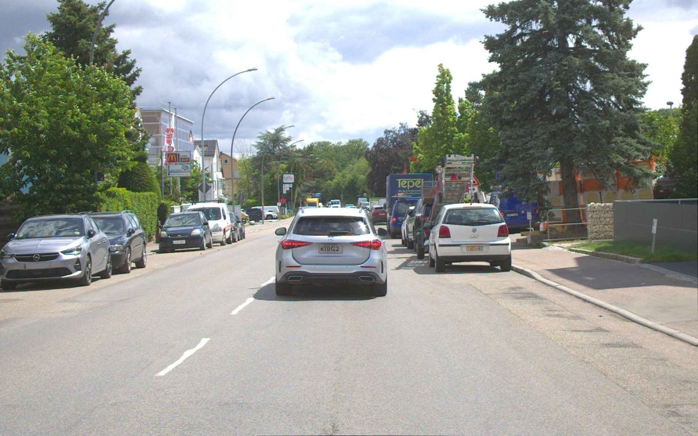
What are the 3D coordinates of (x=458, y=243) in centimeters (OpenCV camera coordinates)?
(239, 65, 2654)

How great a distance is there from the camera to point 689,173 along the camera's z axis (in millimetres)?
43844

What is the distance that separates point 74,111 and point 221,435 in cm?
3574

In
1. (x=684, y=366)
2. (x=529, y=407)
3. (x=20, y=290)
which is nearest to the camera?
(x=529, y=407)

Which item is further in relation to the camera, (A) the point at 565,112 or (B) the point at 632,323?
(A) the point at 565,112

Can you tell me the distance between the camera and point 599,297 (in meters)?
19.6

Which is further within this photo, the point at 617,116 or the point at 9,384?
the point at 617,116

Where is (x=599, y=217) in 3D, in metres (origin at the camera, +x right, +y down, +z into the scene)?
(8.88, 0.15, 43.77)

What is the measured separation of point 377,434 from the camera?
8458 mm

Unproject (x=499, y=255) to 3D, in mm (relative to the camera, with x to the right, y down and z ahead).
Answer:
(3248, 888, 26446)

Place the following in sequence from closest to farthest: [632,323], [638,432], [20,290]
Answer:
[638,432], [632,323], [20,290]

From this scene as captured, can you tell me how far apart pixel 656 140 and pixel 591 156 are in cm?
350

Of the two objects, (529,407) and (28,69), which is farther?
(28,69)

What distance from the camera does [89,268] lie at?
24100 millimetres

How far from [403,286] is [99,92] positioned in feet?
75.7

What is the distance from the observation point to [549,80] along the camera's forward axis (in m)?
40.5

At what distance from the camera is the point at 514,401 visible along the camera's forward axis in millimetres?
9835

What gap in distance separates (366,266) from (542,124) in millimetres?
23494

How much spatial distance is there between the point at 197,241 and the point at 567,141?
13.7 metres

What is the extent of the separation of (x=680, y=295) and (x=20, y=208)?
29.5 m

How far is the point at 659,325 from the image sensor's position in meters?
15.3

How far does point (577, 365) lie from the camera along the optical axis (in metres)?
11.8

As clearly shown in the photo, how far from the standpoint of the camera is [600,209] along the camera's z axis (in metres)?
36.8
